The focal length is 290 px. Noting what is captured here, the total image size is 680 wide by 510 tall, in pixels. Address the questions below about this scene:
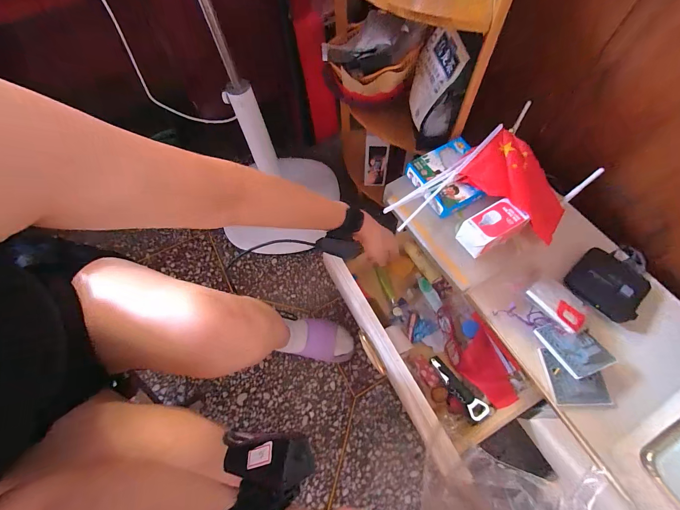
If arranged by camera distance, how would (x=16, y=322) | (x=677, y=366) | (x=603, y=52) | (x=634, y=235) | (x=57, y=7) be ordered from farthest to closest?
(x=57, y=7) → (x=634, y=235) → (x=603, y=52) → (x=677, y=366) → (x=16, y=322)

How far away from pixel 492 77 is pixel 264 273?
31.27 inches

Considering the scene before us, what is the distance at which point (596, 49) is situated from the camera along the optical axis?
52.9 centimetres

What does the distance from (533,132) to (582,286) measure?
0.380 metres

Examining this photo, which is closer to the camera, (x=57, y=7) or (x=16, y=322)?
(x=16, y=322)

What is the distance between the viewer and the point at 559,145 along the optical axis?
646mm

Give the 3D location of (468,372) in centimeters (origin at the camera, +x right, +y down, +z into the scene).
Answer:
(27.0, 24.6, 59.9)

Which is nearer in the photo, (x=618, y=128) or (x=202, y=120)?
(x=618, y=128)

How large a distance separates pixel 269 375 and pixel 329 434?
0.211 m

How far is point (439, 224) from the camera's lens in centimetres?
54.1

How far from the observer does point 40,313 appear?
0.384m

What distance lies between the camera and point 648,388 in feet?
1.529

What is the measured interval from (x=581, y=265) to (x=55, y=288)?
85.2 centimetres

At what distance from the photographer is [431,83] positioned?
601mm

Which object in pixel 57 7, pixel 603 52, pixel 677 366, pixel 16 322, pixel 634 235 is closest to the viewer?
pixel 16 322

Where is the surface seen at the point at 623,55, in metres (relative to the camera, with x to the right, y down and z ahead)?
(0.503, -0.353, 0.508)

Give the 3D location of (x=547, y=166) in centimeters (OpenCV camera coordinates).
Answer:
(49.2, -20.9, 68.0)

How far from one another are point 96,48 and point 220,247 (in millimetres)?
600

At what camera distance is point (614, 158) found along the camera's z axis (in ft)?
1.881

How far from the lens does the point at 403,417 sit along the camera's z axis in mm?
721

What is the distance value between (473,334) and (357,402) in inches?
13.42

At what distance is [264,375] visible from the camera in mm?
773

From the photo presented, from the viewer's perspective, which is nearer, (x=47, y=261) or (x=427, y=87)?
(x=47, y=261)
